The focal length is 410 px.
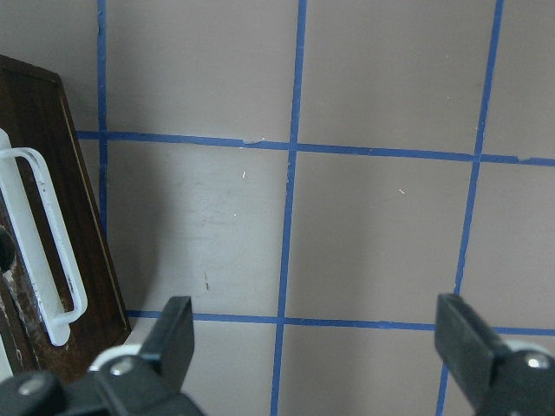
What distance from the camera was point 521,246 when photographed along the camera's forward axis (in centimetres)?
54.2

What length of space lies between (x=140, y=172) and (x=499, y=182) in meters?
0.460

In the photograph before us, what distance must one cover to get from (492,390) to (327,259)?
1.474 feet

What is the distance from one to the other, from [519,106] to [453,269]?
225 millimetres

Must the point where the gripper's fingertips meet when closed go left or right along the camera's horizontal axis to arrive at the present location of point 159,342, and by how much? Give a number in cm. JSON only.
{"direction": "left", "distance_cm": 4.6}

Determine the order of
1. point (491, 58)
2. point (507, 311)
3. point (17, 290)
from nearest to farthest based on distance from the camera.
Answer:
1. point (17, 290)
2. point (491, 58)
3. point (507, 311)

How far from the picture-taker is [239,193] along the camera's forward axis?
0.518 m

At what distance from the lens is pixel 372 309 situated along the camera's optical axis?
552 millimetres

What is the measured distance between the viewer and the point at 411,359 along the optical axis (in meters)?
0.566

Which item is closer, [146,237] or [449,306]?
[449,306]

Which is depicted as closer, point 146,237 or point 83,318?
point 83,318

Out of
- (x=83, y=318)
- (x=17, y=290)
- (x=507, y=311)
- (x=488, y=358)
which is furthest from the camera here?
(x=507, y=311)

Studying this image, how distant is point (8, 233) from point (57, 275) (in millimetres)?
74

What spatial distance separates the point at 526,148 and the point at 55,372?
1.923ft

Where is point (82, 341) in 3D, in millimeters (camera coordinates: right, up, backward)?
(-211, -142, -423)

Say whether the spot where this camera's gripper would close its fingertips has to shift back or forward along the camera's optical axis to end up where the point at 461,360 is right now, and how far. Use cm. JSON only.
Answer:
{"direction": "back", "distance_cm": 3.5}

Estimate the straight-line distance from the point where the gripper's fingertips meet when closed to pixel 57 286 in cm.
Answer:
33.7

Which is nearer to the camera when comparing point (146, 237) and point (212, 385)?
point (146, 237)

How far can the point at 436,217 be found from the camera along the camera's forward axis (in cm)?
53.2

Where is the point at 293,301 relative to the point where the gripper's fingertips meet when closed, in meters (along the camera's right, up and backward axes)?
(0.001, -0.089, -0.386)

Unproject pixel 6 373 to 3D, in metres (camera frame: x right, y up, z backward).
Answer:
(-0.218, -0.131, -0.316)

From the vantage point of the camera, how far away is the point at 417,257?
1.774 ft

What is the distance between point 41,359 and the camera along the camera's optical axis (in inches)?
13.96

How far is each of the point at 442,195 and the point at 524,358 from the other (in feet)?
1.471

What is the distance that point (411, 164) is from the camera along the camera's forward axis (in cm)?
51.8

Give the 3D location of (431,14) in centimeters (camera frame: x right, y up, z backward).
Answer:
(17.7, 23.1, -48.7)

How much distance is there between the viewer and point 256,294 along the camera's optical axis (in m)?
0.542
